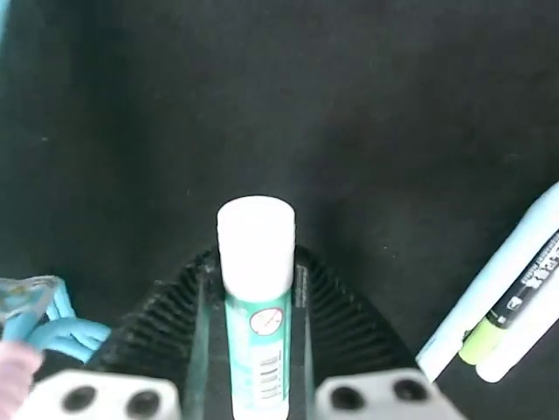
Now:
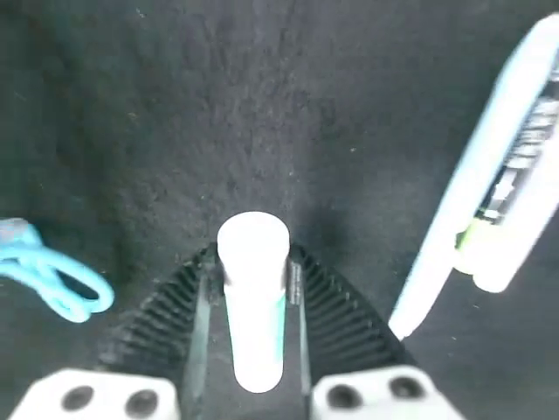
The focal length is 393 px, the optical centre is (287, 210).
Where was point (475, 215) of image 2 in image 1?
[486, 315]
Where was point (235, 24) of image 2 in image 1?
[298, 135]
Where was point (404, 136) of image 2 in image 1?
[433, 242]
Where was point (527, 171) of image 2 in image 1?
[536, 290]
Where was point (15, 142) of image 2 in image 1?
[61, 202]
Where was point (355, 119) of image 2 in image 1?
[392, 224]
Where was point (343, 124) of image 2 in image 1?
[380, 226]
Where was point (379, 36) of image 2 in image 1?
[427, 162]
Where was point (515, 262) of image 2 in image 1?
[513, 357]
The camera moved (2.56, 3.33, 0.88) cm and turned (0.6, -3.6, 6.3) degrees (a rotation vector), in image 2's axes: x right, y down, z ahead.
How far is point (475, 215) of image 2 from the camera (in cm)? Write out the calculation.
Same point in image 1: (486, 315)
Lens distortion: small
Corrected for the turn = (486, 315) rotated by (-0.6, 3.6, -6.3) degrees = (530, 299)
Disparity in y = 299 - 215 = 84 px
Pixels from centre = 299 - 210 = 89 px
Depth = (focal length * move down - pixels from centre * move ahead) / disparity = (393 * 3.33 - 89 * 0.88) / 84 = (1308.69 - 78.32) / 84 = 1230.37 / 84 = 14.6 cm
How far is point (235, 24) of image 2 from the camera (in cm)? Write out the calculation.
Same point in image 1: (298, 135)
Lens distortion: small
Corrected for the turn = (298, 135) rotated by (-0.6, 3.6, -6.3) degrees = (315, 137)
Disparity in y = 137 - 24 = 113 px
Pixels from centre = 137 - 210 = -73 px
Depth = (focal length * move down - pixels from centre * move ahead) / disparity = (393 * 3.33 - (-73) * 0.88) / 113 = (1308.69 - (-64.24)) / 113 = 1372.93 / 113 = 12.1 cm
